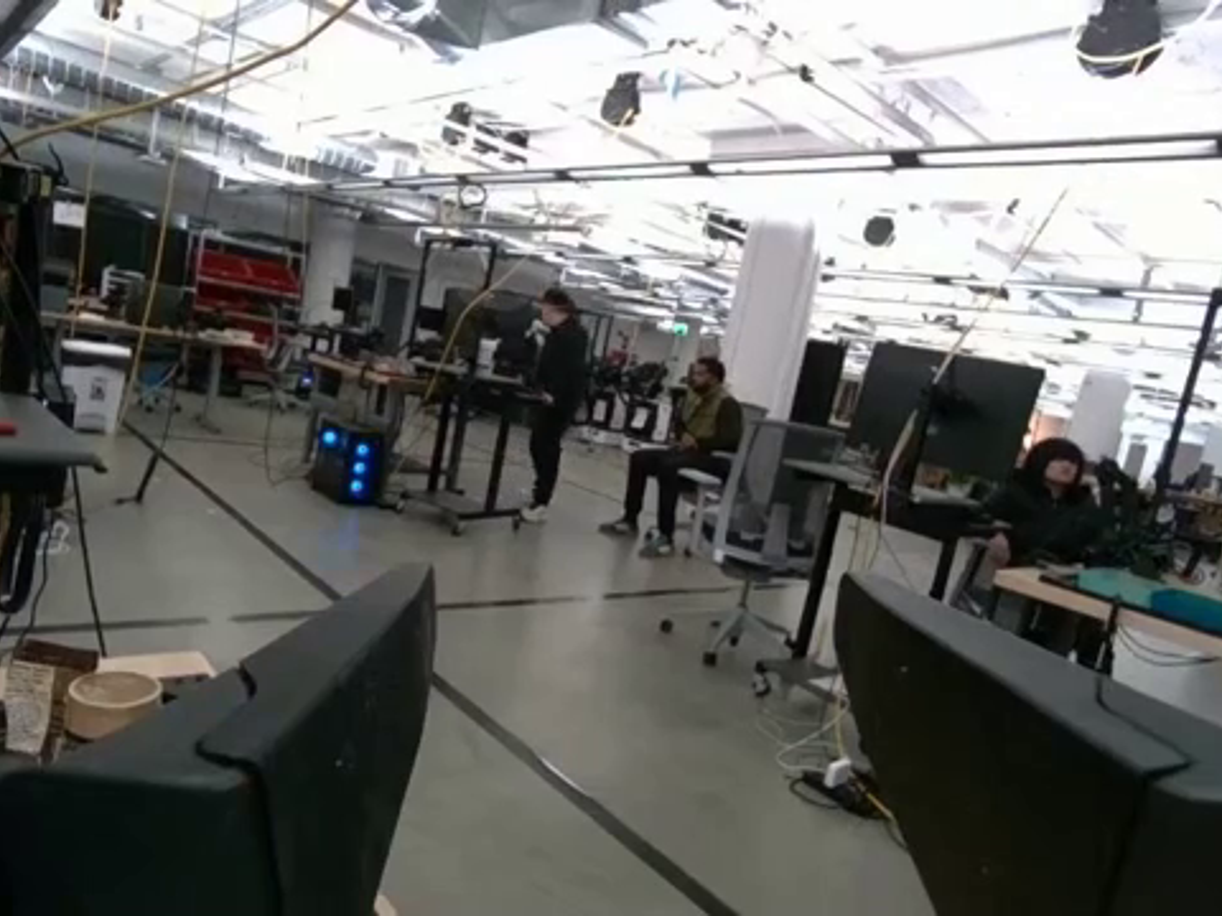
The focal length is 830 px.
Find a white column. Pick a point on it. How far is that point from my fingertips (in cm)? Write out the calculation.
Where the fingertips would meet: pixel (644, 602), depth ≈ 10.9 cm
White column: pixel (334, 240), depth ≈ 558.6 cm
Ahead = object depth − fingertip depth = 558.6 − 10.9 = 547.7 cm
Right of the fingertips ≈ -156.1 cm
Down from the fingertips ≈ -151.4 cm
Distance = √(ahead² + right² + down²) = √(547.7² + (-156.1)² + (-151.4)²) = 589.3 cm
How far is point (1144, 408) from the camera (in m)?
4.794
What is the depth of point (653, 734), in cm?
298.2
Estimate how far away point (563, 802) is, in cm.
243.5
